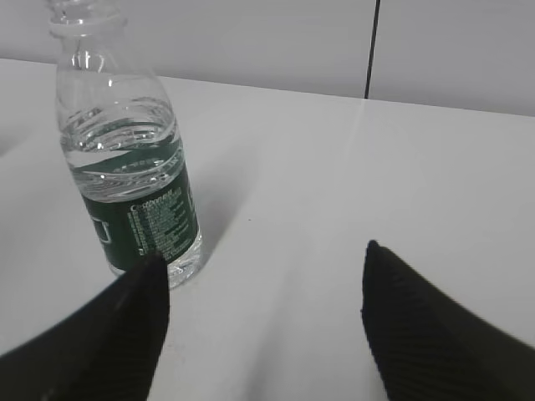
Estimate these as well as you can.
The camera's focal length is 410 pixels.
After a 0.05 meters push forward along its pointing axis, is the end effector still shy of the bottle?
Yes.
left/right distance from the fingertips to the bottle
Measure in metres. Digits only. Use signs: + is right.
-0.063
